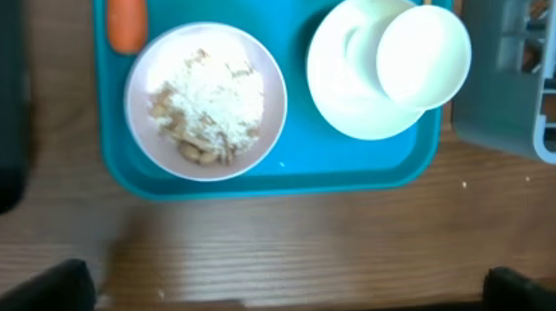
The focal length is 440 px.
> Tell me if the teal tray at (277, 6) is further right than the fingers.
Nope.
> How far should the end effector advance along its axis to be level with the white plate at (357, 109) (m)? Roughly is fine. Leave out the unit.
0.29
> To grab the orange carrot, do I steer left or right?
left
> Lateral offset, tool tip to the white bowl at (151, 79) (m)? Roughly is fine.
left by 0.11
> For the next grasp on the white plate at (357, 109), shift left or shift right?
right
